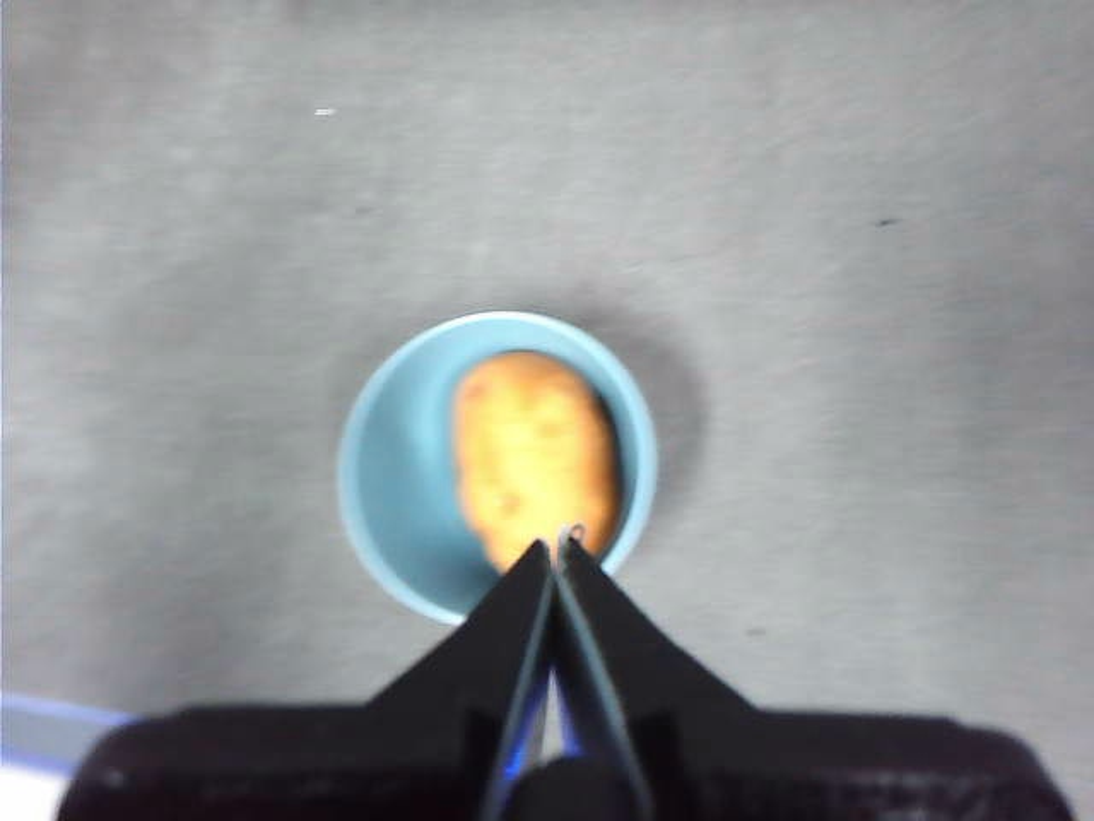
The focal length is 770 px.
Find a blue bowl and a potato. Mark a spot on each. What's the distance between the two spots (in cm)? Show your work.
Blue bowl: at (390, 471), depth ~ 32.3 cm
Potato: at (534, 452), depth ~ 28.7 cm
Gap in the image plane ~ 6.2 cm
Depth gap = 32.3 - 28.7 = 3.6 cm
Total distance = sqrt(gap in the image plane**2 + depth gap**2) = sqrt(6.2**2 + 3.6**2) = 7.2 cm
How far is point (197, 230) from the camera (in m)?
0.40
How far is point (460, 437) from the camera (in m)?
0.30
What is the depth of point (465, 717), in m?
0.06
